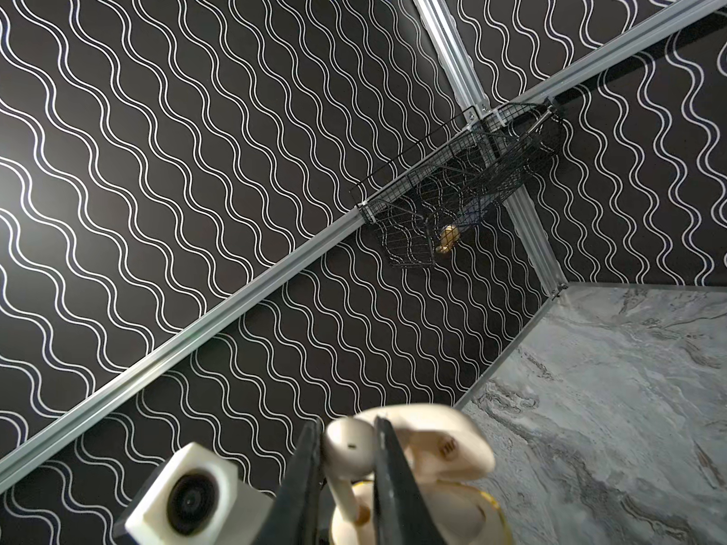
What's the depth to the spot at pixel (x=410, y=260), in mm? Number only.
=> 614
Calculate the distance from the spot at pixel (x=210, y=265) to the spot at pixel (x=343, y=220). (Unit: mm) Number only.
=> 225
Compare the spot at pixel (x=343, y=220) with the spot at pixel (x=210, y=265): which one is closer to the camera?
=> spot at pixel (x=210, y=265)
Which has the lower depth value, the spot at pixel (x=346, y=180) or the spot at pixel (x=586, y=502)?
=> spot at pixel (x=586, y=502)
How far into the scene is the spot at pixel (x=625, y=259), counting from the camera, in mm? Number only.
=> 635
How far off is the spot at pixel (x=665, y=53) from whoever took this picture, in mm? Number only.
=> 446
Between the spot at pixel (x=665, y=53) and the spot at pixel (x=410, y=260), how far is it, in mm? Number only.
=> 456
